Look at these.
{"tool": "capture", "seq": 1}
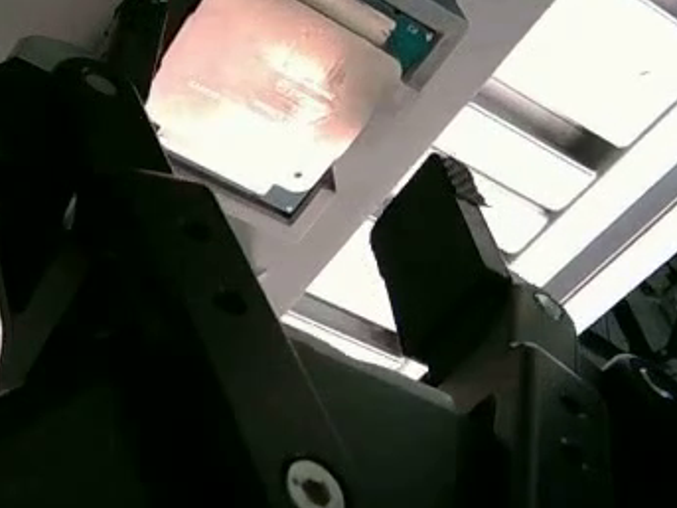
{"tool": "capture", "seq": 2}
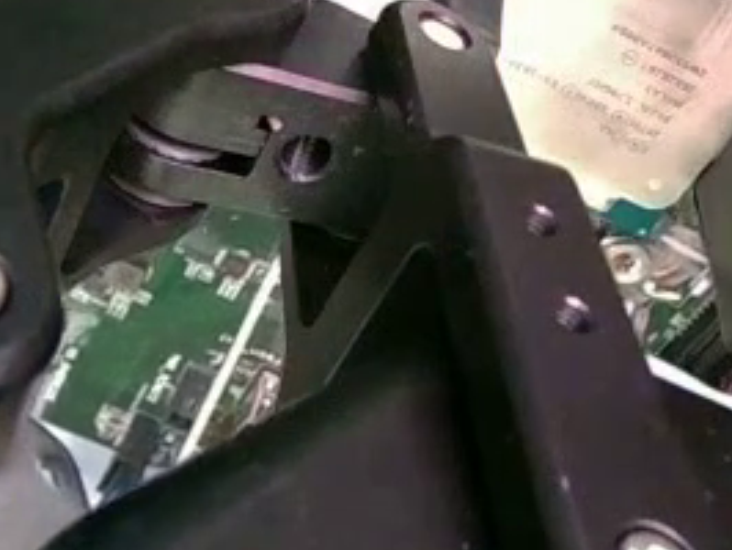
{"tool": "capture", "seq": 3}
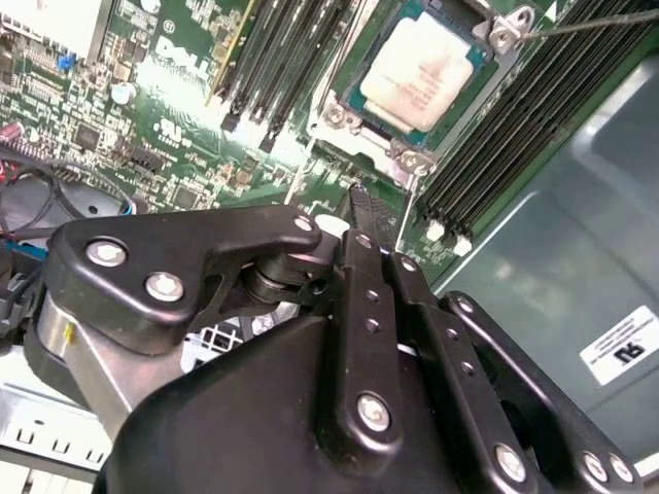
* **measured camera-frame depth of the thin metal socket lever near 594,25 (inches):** 5.9
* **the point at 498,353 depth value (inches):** 4.2
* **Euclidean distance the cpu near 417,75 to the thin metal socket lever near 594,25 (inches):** 2.8
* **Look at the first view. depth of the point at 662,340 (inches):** 43.6
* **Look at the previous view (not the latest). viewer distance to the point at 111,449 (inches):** 9.6
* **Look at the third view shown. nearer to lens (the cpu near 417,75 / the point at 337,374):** point at 337,374
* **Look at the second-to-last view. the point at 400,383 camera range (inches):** 3.0
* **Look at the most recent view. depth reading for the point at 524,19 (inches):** 7.3
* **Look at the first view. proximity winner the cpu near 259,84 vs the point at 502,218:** cpu near 259,84
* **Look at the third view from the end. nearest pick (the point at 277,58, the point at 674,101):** point at 277,58
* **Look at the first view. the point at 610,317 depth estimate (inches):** 44.8
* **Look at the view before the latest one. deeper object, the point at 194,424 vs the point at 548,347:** point at 194,424
